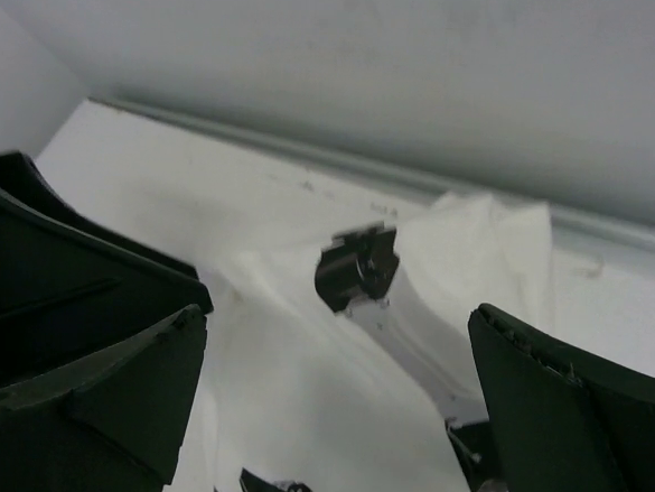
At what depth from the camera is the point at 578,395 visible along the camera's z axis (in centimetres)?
8.0

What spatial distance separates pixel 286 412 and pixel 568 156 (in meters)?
0.258

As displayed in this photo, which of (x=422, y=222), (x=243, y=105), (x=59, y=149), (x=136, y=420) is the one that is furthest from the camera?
(x=59, y=149)

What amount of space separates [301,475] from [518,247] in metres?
0.210

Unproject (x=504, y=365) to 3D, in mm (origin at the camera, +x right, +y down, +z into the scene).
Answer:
(48, 32, 117)

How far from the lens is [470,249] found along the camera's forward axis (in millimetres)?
307

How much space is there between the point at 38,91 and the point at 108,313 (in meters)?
0.675

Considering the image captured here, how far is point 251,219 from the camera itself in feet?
1.309

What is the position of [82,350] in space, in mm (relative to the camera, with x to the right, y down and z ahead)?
(-87, 37, 158)

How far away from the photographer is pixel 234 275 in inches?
14.50

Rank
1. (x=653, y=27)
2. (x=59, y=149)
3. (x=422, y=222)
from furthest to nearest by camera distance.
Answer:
(x=59, y=149) > (x=422, y=222) > (x=653, y=27)

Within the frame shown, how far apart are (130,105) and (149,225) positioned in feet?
0.759

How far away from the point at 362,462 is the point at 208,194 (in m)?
0.281

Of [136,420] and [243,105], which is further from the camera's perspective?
[243,105]

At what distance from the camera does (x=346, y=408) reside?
29.2 centimetres

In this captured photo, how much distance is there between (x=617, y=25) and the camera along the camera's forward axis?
199 mm

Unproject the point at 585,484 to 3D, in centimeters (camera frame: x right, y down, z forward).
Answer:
(4.7, 4.4, 7.8)

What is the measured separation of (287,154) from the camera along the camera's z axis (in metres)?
0.439

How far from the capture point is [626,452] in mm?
66

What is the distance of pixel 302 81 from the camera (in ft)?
1.232

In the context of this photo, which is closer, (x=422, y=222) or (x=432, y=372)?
(x=432, y=372)

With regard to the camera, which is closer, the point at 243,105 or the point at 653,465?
the point at 653,465

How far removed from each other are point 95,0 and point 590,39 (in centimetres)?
45.7
